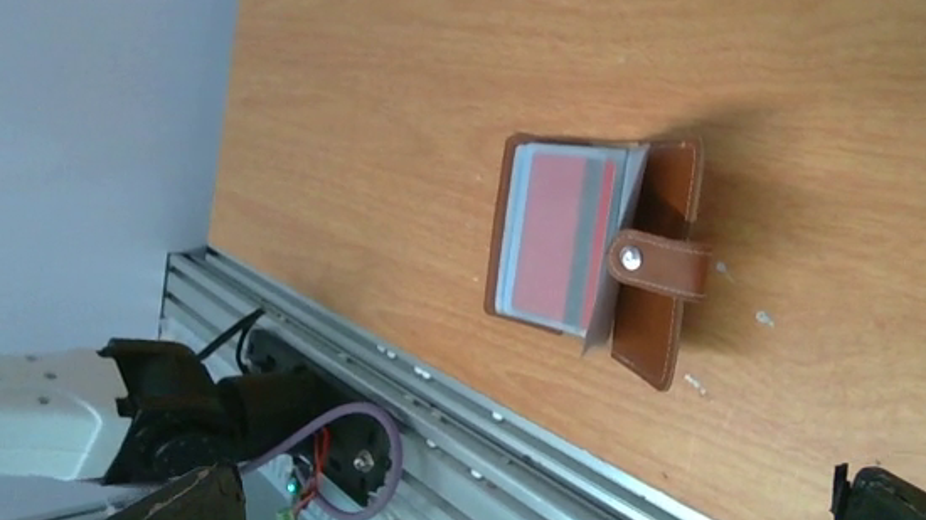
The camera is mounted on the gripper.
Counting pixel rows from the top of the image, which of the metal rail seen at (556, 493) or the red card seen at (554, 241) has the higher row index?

the metal rail

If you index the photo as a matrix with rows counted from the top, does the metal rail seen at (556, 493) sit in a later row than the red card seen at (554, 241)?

yes

